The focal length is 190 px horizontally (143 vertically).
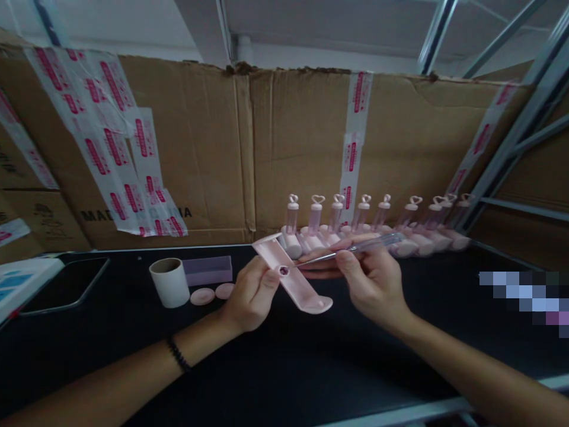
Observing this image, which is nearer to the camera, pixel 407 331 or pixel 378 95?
pixel 407 331

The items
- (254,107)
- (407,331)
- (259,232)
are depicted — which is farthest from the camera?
(259,232)

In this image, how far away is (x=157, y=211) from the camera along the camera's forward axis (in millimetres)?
439

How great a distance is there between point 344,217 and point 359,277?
380 mm

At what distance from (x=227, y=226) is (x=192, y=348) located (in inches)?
13.35

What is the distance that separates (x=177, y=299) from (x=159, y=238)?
0.26 metres

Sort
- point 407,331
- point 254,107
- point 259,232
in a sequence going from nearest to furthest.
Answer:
point 407,331, point 254,107, point 259,232

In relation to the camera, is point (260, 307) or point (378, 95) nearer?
point (260, 307)

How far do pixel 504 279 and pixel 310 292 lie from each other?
1.491 feet

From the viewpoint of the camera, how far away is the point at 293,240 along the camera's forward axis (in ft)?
1.46

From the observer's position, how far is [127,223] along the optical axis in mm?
440

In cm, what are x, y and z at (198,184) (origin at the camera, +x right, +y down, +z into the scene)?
(-19.2, -8.6, 42.3)

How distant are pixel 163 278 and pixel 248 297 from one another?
0.15 meters

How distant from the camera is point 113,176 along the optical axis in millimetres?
384

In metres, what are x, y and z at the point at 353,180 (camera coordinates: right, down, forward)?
(0.174, -0.110, 0.506)

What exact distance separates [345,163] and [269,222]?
0.891 ft

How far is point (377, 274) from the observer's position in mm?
203

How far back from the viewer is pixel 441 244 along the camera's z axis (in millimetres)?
514

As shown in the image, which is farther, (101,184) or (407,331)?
(101,184)

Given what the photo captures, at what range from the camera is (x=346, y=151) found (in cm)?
46.2

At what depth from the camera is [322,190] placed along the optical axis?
504 mm

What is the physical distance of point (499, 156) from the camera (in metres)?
0.54

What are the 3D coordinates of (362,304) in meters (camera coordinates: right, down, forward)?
(0.077, 0.120, 0.193)
